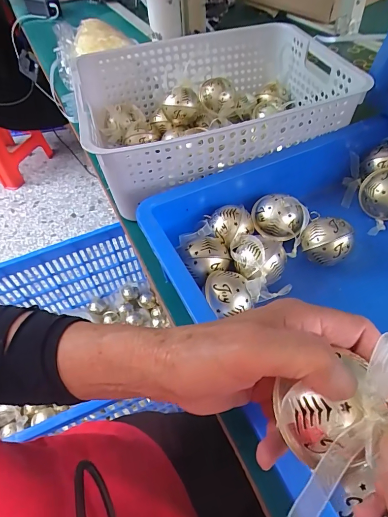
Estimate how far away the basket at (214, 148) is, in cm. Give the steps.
Endpoints: (108, 189), (368, 74)
Actual span: about 39.3 cm
Apparent span = sqrt((368 - 108)^2 + (189 - 74)^2) = 284 px
Focal length: about 340 px
Distance from the camera = focal length * actual span / apparent span = 340 * 39.3 / 284 = 47.0 cm
